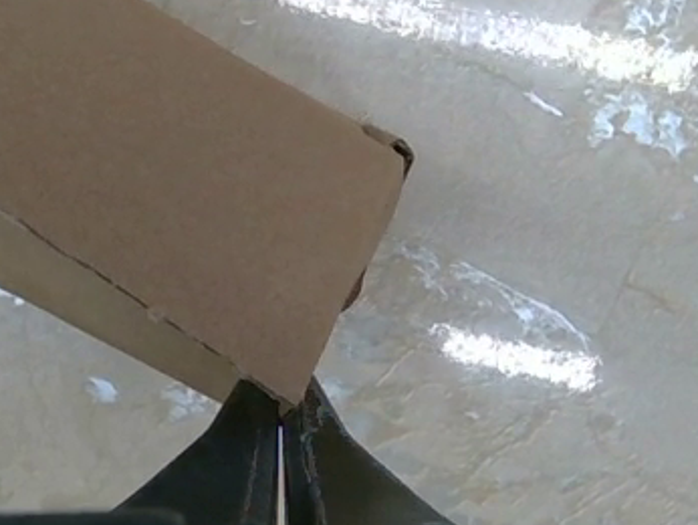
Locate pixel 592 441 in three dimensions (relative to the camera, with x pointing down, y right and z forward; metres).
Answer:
(0.060, 0.081, 0.269)

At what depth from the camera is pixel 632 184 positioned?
0.25 meters

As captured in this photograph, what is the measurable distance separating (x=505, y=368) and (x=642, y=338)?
4.5cm

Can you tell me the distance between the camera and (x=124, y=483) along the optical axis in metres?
0.27

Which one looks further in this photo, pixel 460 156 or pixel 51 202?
pixel 460 156

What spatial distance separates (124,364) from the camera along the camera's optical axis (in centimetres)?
25.9

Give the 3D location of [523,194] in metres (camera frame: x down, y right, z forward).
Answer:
(-0.021, 0.054, 0.252)

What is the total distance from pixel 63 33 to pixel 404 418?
0.18 meters

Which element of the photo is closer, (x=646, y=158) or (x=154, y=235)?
(x=154, y=235)

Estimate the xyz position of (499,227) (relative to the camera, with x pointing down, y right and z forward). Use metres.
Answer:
(-0.011, 0.047, 0.254)

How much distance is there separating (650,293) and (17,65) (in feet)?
0.69

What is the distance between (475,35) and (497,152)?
3.5 centimetres

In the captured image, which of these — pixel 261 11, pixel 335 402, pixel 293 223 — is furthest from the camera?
pixel 335 402

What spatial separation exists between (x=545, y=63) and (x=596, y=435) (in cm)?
12.2

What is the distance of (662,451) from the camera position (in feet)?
0.89

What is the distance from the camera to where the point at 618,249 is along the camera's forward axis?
25.6 centimetres

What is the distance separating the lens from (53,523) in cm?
3.3

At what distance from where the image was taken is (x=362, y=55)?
242 mm

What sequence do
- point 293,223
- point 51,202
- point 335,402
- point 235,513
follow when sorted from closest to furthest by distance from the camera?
point 235,513
point 51,202
point 293,223
point 335,402

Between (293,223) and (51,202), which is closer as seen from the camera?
(51,202)

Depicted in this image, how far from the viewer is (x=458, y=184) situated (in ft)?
0.82

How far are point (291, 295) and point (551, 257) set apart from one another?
15.4 cm

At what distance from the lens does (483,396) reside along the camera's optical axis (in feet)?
0.87
